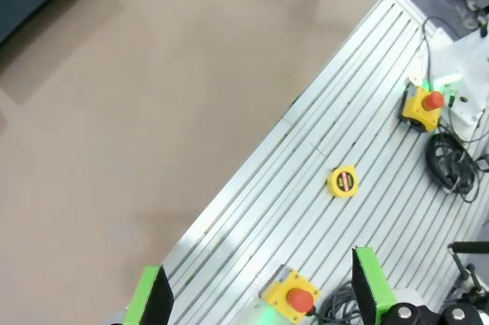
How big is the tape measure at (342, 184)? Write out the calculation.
True span ≈ 5.9 cm
Opposite edges: (339, 167), (345, 197)
Span in the image = √((345 − 339)² + (197 − 167)²) = 31 px
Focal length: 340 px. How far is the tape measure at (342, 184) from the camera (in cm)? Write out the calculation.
Depth = focal length × true span ÷ span in the image = 340 × 5.9 ÷ 31 = 64.7 cm
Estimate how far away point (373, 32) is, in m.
0.727
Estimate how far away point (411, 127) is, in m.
0.722
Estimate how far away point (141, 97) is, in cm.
44.1
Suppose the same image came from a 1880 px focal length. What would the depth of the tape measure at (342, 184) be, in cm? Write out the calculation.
Depth = focal length × true span ÷ span in the image = 1880 × 5.9 ÷ 31 = 357.8 cm
